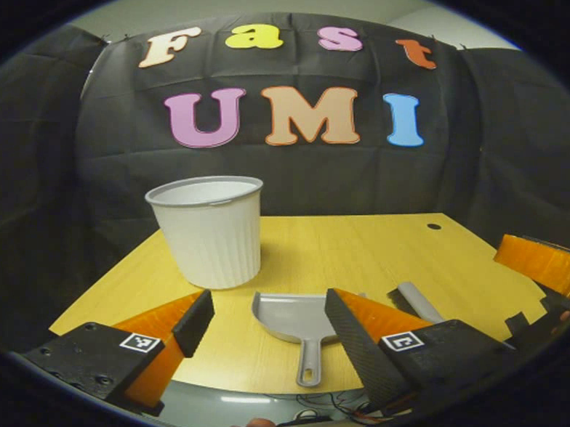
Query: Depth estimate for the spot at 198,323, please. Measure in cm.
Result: 10.3 cm
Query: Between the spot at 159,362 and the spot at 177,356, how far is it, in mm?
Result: 17 mm
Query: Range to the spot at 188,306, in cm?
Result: 10.5 cm
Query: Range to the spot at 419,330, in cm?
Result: 7.1 cm
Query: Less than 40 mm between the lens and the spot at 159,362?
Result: no
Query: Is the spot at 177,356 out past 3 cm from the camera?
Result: yes
